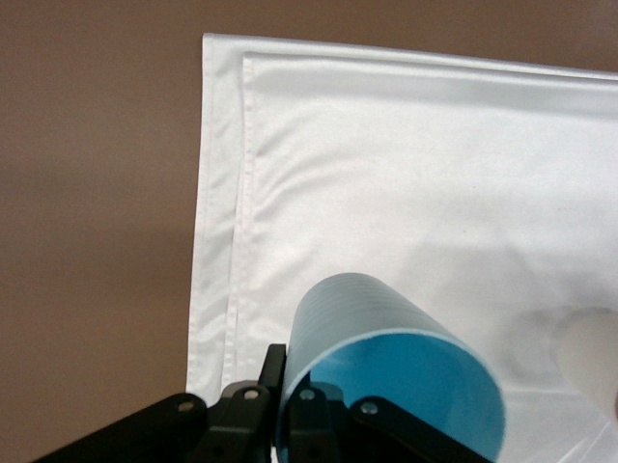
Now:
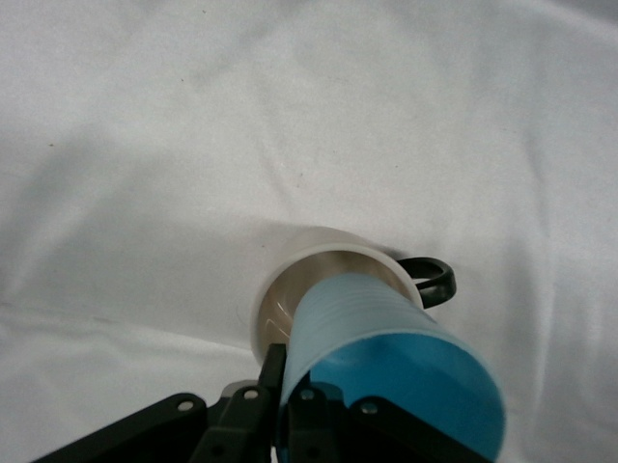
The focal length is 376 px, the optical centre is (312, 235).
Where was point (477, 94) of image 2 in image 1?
out of view
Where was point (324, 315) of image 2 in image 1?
moved
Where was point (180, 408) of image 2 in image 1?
on the gripper
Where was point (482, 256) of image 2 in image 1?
out of view
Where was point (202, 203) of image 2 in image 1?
[484, 304]
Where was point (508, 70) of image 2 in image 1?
out of view
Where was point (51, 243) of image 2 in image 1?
hidden
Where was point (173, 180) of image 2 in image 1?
[465, 294]
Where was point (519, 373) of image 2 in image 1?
out of view
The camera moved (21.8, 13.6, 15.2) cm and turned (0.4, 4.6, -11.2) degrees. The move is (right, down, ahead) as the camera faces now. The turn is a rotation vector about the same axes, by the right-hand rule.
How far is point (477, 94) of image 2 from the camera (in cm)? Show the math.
Same point in image 1: out of view, so can't triangulate
Estimated depth ~ 26.8 cm
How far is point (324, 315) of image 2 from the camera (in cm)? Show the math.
Same point in image 1: it moved, so can't triangulate
Estimated depth ~ 14.9 cm
